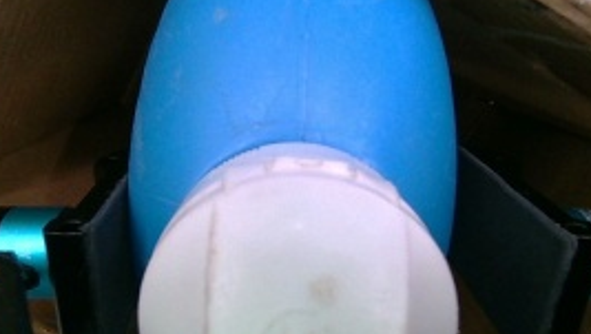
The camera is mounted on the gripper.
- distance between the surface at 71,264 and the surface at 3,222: 15 mm
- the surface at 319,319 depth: 54 mm
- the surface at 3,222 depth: 74 mm
